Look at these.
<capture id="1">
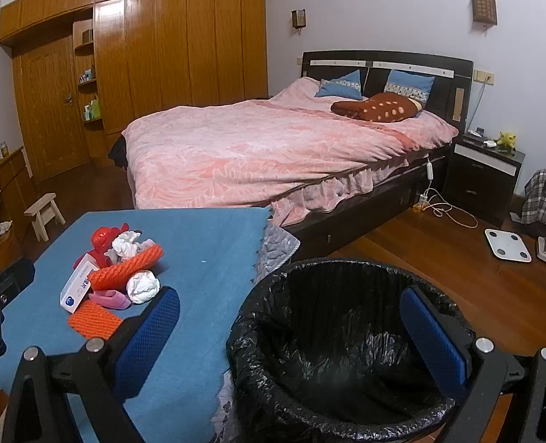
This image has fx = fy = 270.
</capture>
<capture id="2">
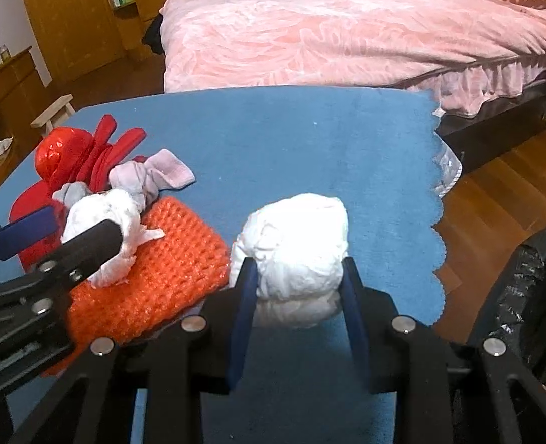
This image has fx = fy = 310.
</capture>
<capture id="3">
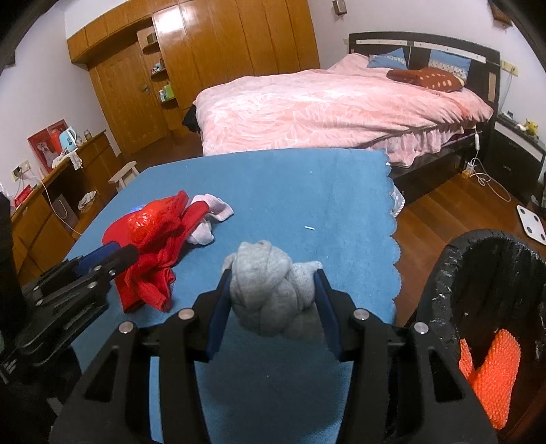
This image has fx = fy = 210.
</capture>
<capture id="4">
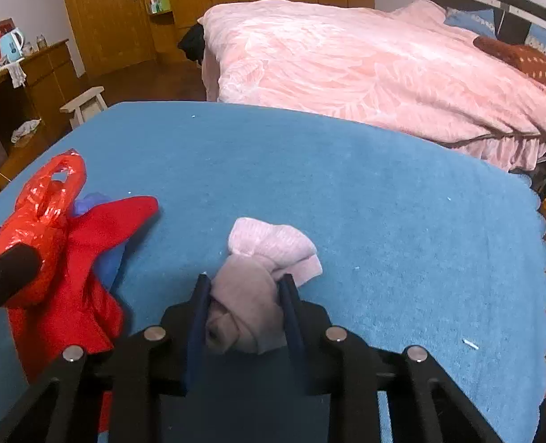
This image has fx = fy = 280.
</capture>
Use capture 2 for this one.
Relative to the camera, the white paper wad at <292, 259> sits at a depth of 4 inches.
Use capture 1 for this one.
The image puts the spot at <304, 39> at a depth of 101 inches.
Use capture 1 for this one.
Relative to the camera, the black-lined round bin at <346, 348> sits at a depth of 18 inches.
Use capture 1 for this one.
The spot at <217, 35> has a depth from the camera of 108 inches.
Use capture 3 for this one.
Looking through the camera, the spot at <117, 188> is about 57 inches away.
